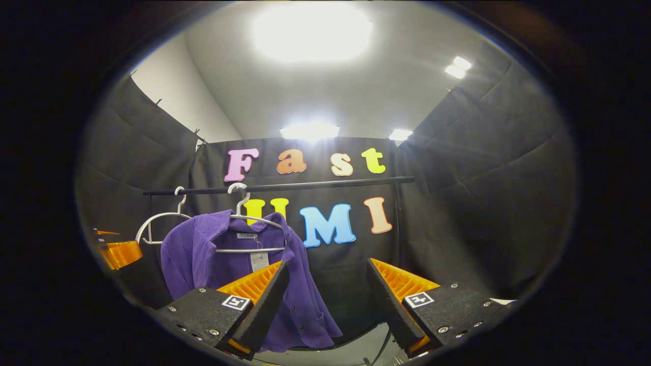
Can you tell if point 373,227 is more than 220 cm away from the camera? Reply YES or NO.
NO.

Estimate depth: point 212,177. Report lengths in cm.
106.0

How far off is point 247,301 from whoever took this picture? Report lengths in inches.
2.5

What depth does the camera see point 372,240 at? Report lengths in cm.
104.9

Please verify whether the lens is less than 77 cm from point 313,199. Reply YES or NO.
NO.

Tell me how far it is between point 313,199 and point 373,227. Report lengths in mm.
490

